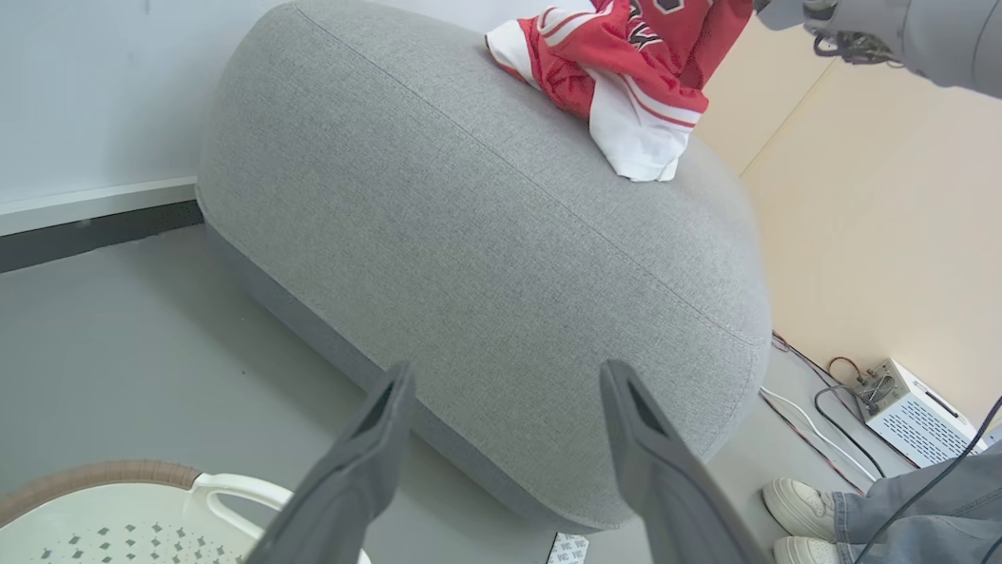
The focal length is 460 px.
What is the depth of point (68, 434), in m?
0.35
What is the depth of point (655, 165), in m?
0.40
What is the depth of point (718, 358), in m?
0.34
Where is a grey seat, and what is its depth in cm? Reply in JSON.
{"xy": [482, 239], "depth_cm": 35.2}
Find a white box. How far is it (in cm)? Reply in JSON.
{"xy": [915, 414], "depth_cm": 119.2}
